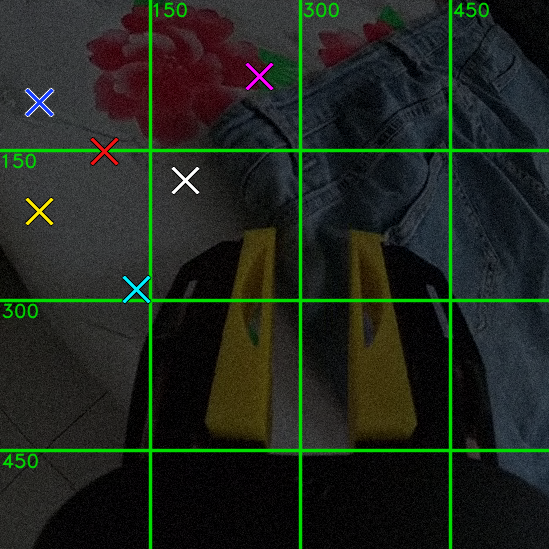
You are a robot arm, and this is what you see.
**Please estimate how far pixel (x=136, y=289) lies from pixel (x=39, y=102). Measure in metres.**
0.15 meters

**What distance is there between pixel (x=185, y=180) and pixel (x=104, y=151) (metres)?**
0.06 meters

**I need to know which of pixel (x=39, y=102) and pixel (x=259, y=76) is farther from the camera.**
Pixel (x=259, y=76)

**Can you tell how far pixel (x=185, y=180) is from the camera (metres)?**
0.21 meters

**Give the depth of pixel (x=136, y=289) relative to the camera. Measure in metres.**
0.20 meters

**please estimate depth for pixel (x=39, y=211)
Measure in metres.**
0.19 meters

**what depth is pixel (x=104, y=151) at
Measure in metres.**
0.20 meters

